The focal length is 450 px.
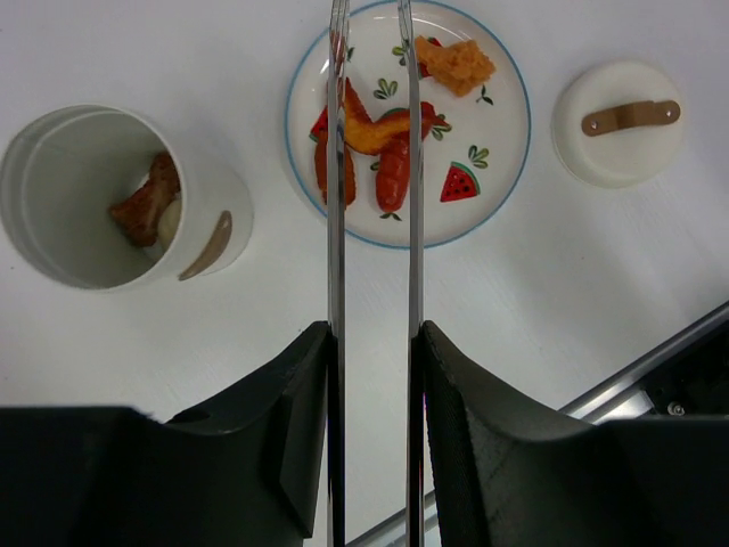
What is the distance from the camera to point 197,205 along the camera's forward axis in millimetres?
260

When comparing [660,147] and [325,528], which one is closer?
[660,147]

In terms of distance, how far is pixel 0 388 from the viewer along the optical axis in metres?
0.397

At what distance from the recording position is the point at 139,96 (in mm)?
382

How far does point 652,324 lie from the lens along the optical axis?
406 millimetres

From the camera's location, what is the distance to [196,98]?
0.383 metres

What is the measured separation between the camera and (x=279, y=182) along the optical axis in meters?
0.390

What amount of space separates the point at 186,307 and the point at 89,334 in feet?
0.299

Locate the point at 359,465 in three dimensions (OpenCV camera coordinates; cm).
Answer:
(-1.0, 17.7, 41.0)

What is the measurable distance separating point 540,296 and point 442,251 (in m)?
0.099

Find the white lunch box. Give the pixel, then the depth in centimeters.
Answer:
(80,198), 30.0 centimeters

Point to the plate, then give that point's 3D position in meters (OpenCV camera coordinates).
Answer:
[500,172], at (0.113, -0.088, 0.384)

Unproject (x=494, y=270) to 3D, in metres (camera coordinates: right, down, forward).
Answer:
(0.112, -0.003, 0.399)

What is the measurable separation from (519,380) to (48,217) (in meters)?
0.385

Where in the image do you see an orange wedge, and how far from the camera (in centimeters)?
[376, 131], 34.8 centimeters

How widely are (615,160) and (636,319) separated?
14.7cm

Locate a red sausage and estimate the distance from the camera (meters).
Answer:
(393, 172), 0.359 meters

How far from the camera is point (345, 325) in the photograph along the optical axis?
1.306ft

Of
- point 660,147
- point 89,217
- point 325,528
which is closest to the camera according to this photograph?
point 89,217

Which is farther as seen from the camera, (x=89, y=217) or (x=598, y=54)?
(x=598, y=54)

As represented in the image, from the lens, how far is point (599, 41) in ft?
1.266
